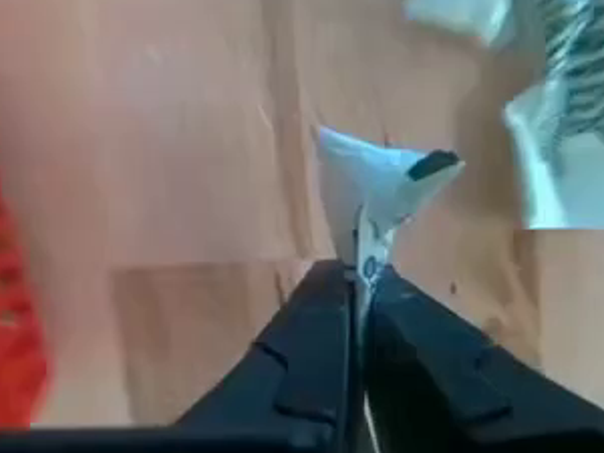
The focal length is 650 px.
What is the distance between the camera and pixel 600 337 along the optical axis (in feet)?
0.423

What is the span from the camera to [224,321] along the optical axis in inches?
5.46

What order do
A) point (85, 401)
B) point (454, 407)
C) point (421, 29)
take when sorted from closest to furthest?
point (454, 407) → point (421, 29) → point (85, 401)

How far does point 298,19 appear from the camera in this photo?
0.124 metres

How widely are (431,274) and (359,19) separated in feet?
0.170

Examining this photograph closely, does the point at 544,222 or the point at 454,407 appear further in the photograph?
the point at 544,222

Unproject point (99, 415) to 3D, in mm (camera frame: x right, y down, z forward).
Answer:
(-45, 41, 147)

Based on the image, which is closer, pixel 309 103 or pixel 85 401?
pixel 309 103

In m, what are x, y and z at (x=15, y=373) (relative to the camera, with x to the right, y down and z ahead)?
(-0.056, 0.028, 0.128)

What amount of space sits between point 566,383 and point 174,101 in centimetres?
9.6

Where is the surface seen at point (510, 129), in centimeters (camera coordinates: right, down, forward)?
(3.9, -1.8, 12.3)

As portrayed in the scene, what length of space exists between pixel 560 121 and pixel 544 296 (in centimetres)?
3.4

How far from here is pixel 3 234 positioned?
0.136 m

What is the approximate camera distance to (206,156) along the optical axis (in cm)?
13.2

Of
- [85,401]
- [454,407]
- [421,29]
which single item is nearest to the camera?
[454,407]

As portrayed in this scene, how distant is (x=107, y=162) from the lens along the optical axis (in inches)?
5.31

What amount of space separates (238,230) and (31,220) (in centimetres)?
4.5

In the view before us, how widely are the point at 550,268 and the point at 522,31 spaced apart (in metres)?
0.046

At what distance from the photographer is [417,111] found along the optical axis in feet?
0.408

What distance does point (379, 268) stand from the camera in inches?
4.05

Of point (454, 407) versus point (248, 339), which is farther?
point (248, 339)

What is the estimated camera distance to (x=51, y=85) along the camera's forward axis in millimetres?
133
